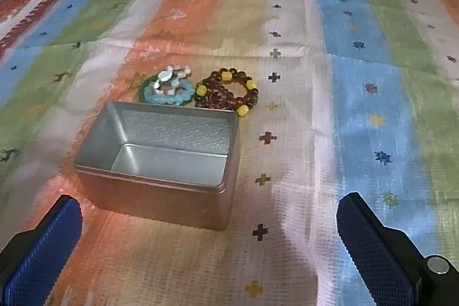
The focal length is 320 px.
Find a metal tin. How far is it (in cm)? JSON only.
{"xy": [167, 163], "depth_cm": 35.1}
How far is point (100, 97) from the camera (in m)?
0.434
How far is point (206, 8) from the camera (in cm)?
60.2
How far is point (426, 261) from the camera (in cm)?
6.6
